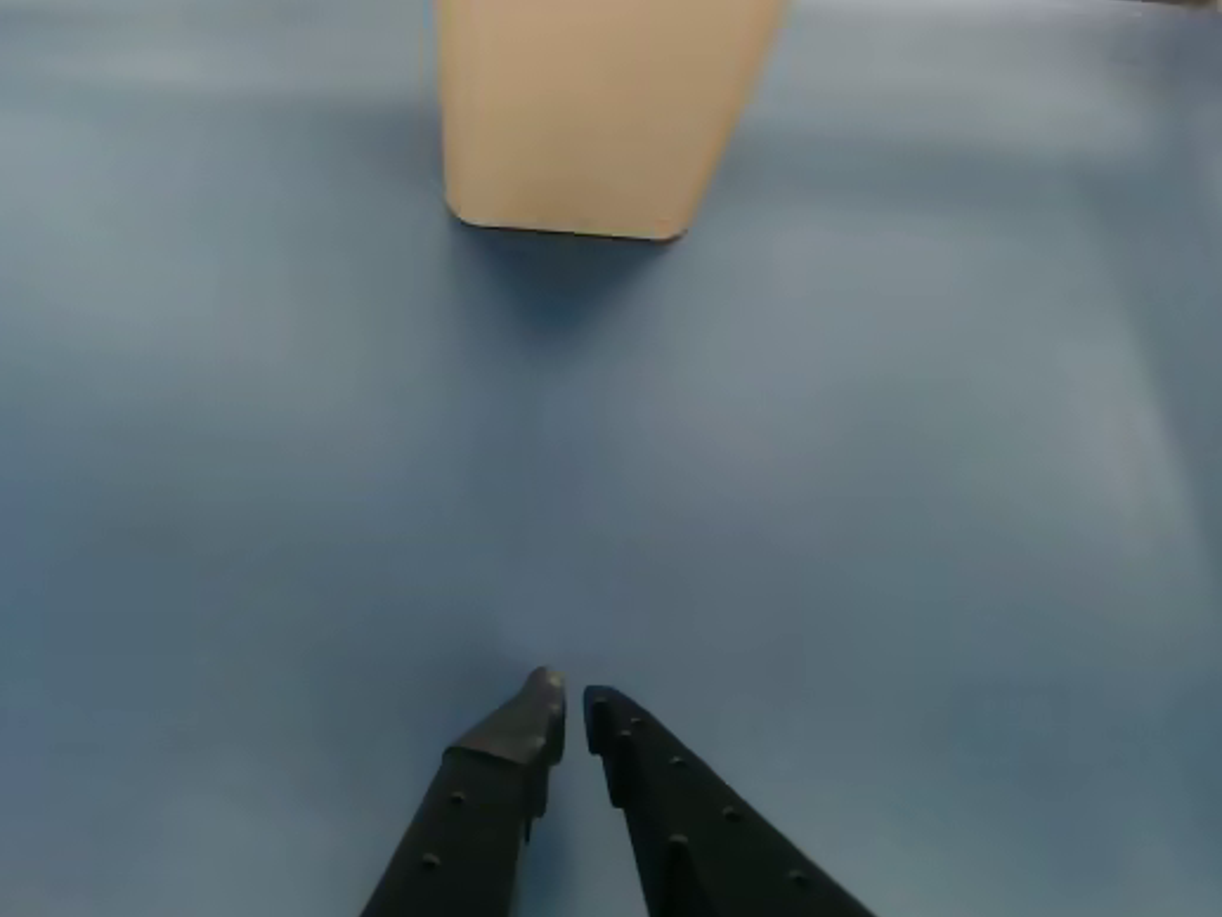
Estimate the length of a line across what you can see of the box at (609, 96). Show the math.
Physical size ~ 6.4 cm
Edges: (440, 96), (750, 96)
Size in the image = 750 - 440 = 310 px
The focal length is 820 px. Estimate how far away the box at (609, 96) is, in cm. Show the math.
Depth = focal length * physical size / size in the image = 820 * 6.4 / 310 = 16.9 cm
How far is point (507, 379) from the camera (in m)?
0.189
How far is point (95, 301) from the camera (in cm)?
19.4
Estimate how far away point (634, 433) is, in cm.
18.4
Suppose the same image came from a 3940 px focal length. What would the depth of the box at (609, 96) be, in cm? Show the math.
Depth = focal length * physical size / size in the image = 3940 * 6.4 / 310 = 81.3 cm
